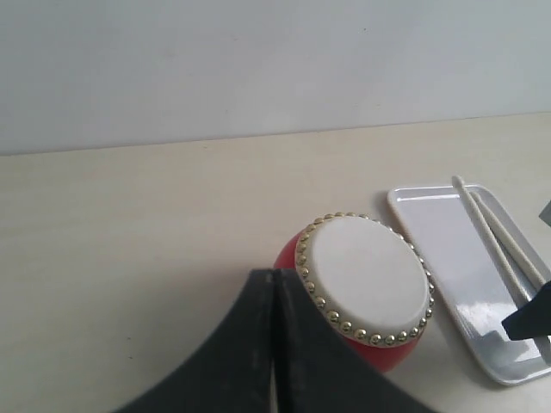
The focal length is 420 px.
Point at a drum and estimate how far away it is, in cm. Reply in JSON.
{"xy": [366, 277], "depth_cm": 34.6}
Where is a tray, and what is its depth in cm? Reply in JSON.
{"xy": [431, 214], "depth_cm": 58.7}
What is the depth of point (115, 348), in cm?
36.0
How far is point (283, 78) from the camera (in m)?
0.536
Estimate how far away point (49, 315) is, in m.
0.363
